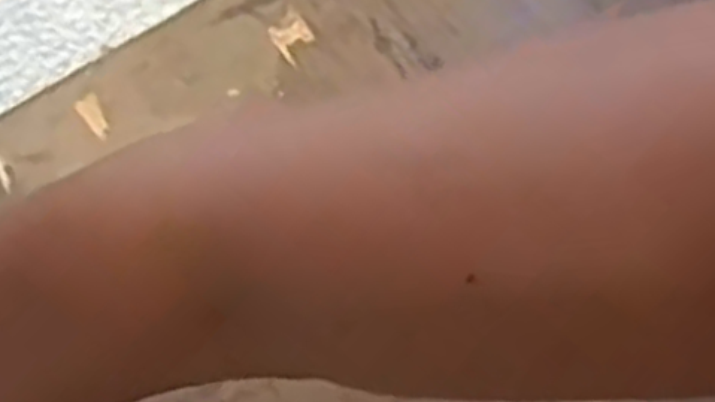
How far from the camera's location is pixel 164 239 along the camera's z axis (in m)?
0.237

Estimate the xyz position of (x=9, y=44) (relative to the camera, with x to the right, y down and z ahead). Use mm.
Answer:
(-194, -87, 529)

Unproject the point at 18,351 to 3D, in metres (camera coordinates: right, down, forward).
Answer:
(-0.103, 0.046, 0.283)

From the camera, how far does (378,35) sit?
0.585 metres

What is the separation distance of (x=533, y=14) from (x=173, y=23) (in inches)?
8.71

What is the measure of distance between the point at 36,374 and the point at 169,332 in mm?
60

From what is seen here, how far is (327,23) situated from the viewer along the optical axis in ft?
1.916

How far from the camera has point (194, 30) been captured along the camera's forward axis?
55.9 cm

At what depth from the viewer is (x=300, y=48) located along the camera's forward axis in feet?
1.868

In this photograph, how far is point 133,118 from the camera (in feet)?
1.703

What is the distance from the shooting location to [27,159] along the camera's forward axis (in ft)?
1.621

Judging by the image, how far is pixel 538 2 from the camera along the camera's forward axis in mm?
622

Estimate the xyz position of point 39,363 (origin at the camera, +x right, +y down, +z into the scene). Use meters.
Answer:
(-0.097, 0.049, 0.283)

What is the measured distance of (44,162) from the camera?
19.55 inches
